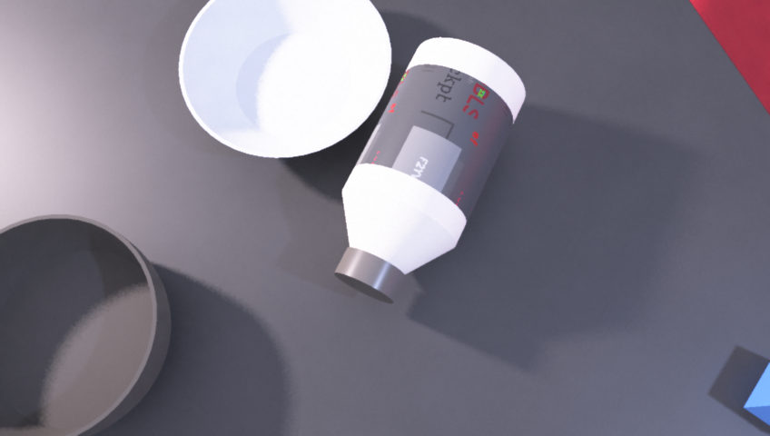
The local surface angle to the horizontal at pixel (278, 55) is 0°.
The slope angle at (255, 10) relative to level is 50°.
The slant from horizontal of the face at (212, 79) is 49°.
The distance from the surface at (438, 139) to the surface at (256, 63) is 13.1 cm.
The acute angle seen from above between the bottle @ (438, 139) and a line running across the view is 64°.
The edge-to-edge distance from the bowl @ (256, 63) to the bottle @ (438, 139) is 0.6 cm.
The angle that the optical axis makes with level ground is 72°.
